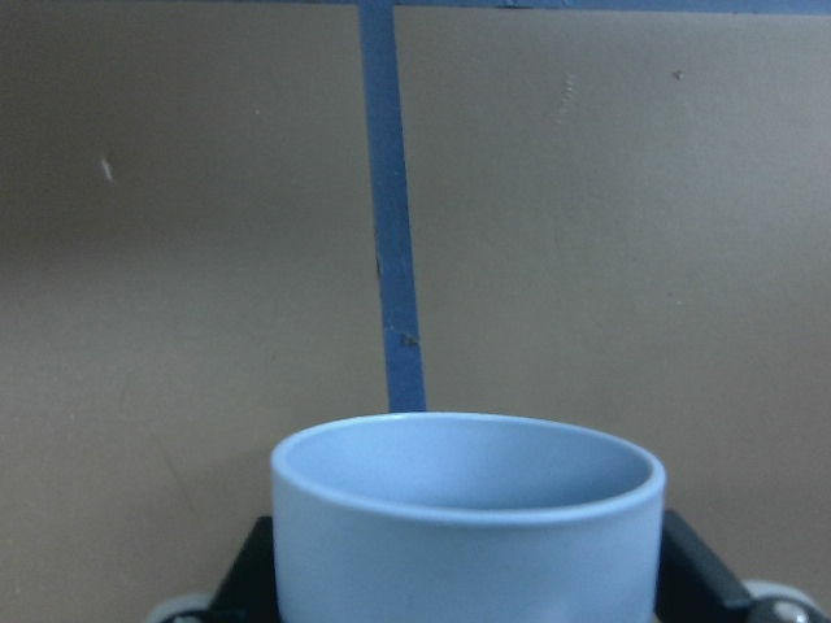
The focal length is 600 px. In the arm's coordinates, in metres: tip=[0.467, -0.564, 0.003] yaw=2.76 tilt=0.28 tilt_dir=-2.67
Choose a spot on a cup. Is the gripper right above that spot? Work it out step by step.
Cup: pixel (461, 547)
Spot straight below the gripper: (463, 530)
Gap right in the image ~ -0.016 m
Gap up in the image ~ 0.014 m (measured in the arm's xy plane; from this camera angle, the point appears below the landing spot)
Image right, in the arm's axes = (cos(yaw), sin(yaw)) = (cos(2.76), sin(2.76)) = (-0.928, 0.372)
Image up, in the arm's axes = (-sin(yaw), cos(yaw)) = (-0.372, -0.928)
Move = gap right * image right + gap up * image up = -0.016 * (-0.928, 0.372) + 0.014 * (-0.372, -0.928) = (0.010, -0.019) m
Target = tip + move = (0.467, -0.564) + (0.010, -0.019) = (0.477, -0.583) m
Length of the move = sqrt(0.010**2 + (-0.019)**2) = 0.021 m
Lined up (within 0.02 m)? 0.021 >= 0.02, so no
